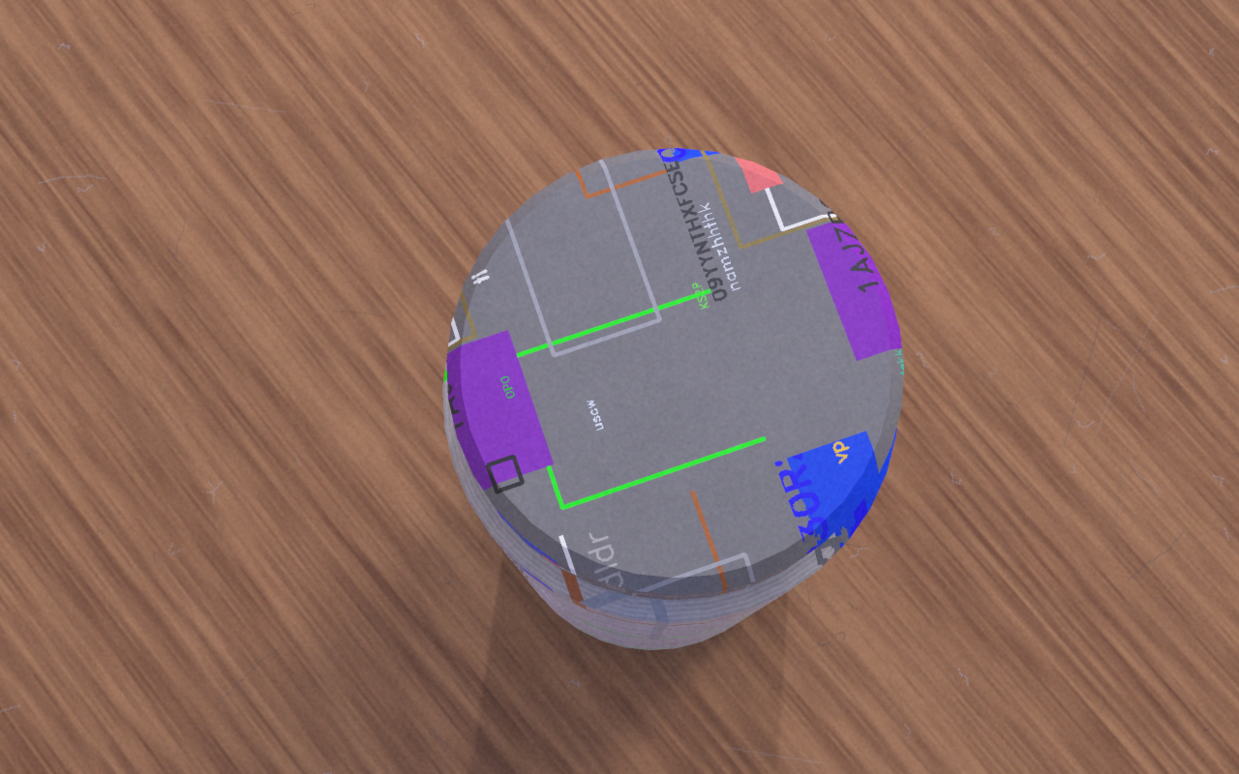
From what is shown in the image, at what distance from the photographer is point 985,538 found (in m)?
0.34

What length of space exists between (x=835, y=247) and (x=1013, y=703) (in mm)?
175

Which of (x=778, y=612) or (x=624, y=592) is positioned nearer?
(x=624, y=592)

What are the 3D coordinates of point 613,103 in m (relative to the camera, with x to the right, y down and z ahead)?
(-0.002, -0.070, 0.362)

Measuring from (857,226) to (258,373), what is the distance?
0.15m

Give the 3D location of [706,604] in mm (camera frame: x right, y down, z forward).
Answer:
(12, 30, 203)

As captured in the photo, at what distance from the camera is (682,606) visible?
203 mm

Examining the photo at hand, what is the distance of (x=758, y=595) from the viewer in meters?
0.20

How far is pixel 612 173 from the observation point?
19.7 cm

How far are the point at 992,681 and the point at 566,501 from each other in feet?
0.59

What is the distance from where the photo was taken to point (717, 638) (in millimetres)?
335

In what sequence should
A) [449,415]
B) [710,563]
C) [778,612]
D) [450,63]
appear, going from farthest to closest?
[450,63], [778,612], [449,415], [710,563]

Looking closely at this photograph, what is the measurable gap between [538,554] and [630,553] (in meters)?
0.02

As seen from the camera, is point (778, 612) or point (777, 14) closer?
point (778, 612)

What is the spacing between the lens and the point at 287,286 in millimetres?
352

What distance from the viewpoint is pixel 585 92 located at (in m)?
0.36

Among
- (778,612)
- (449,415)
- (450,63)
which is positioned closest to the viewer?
(449,415)

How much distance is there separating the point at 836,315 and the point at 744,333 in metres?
0.01

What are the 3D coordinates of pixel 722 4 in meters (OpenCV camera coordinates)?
(0.026, -0.095, 0.367)

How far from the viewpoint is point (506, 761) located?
0.33m

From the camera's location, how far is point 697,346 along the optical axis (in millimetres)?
192

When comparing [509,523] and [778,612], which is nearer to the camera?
[509,523]

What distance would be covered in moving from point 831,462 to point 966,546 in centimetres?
16.2
